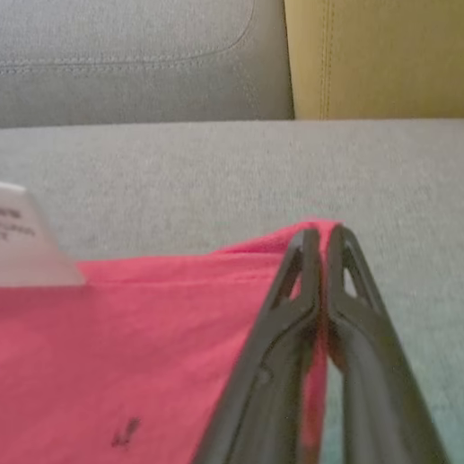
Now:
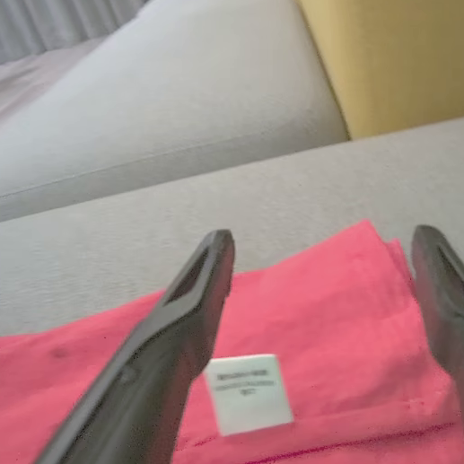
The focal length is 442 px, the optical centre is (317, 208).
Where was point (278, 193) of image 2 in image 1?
[129, 235]
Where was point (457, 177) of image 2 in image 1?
[415, 278]
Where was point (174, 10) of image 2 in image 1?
out of view
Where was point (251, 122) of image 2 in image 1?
[152, 43]
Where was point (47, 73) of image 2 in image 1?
out of view
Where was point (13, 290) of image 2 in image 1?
out of view
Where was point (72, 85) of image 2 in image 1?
out of view
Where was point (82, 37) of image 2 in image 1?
out of view
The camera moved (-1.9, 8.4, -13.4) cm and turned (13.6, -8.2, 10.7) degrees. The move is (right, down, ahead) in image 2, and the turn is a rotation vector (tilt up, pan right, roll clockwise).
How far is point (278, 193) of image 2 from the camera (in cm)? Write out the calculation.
In image 1: (129, 235)
Lens distortion: small
With the camera's turn undone = (129, 235) rotated by (-13.6, 8.2, -10.7) degrees = (210, 369)
Disparity in y = 369 - 193 = 176 px
Pixels from centre = 369 - 208 = 161 px
Depth = (focal length * move down - pixels from centre * move ahead) / disparity = (442 * 8.4 - 161 * (-13.4)) / 176 = (3712.8 - (-2157.4)) / 176 = 5870.2 / 176 = 33.4 cm
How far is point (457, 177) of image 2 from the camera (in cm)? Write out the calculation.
In image 1: (415, 278)
Lens distortion: small
With the camera's turn undone = (415, 278) rotated by (-13.6, 8.2, -10.7) degrees = (516, 369)
Disparity in y = 369 - 177 = 192 px
Pixels from centre = 369 - 208 = 161 px
Depth = (focal length * move down - pixels from centre * move ahead) / disparity = (442 * 8.4 - 161 * (-13.4)) / 192 = (3712.8 - (-2157.4)) / 192 = 5870.2 / 192 = 30.6 cm
